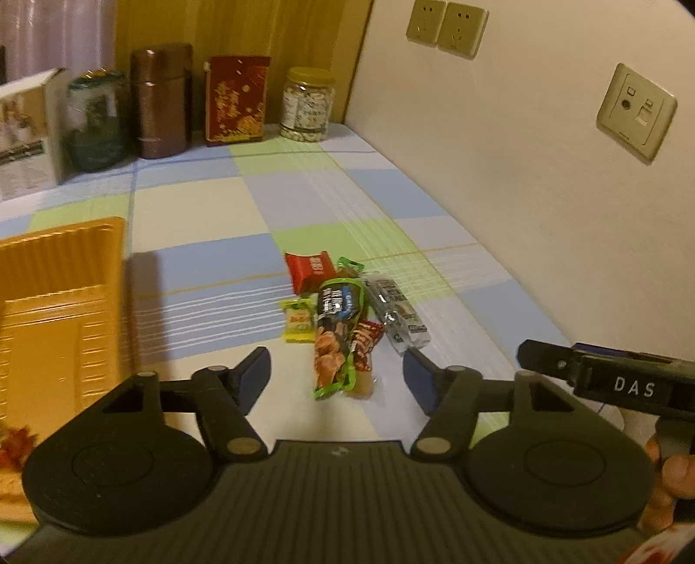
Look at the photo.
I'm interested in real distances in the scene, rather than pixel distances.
How far is the spot at (x=419, y=222) to the spot at (x=247, y=303)?
Looks like 28.1 cm.
How far is the spot at (x=402, y=299) to the spot at (x=528, y=229)?
Looks like 22.5 cm.
How far is the spot at (x=110, y=59) to the spot at (x=367, y=419)?
Looks like 66.3 cm.
What is the distance between the camera and the spot at (x=110, y=59)?
Depth: 36.8 cm.
Distance from camera to the spot at (x=419, y=222): does it exceed 20 cm? (Y/N)
Y
Which is nearer in depth, the spot at (x=402, y=299) or the spot at (x=528, y=229)?
Going with the spot at (x=402, y=299).
In this picture, how far from the camera is the spot at (x=367, y=419)?
The spot at (x=367, y=419) sits about 23.9 cm away.
